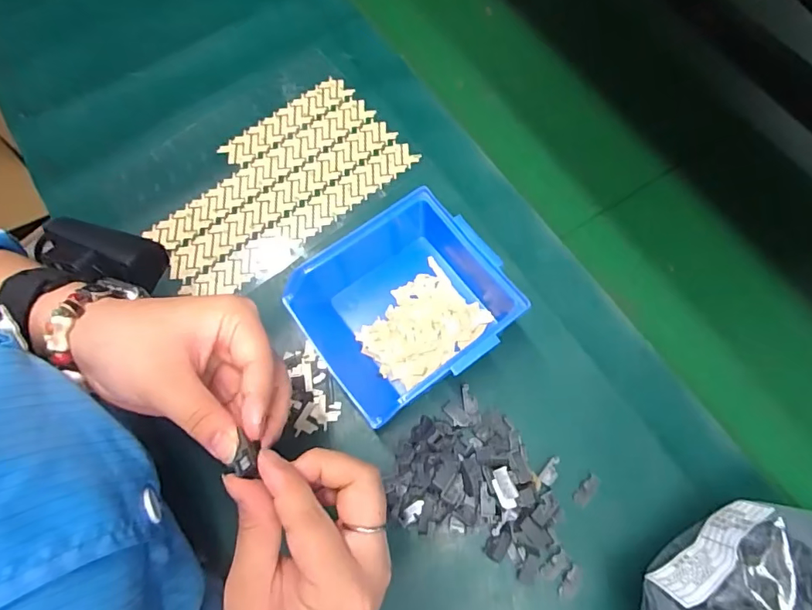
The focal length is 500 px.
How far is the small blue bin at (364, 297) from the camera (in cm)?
37.6
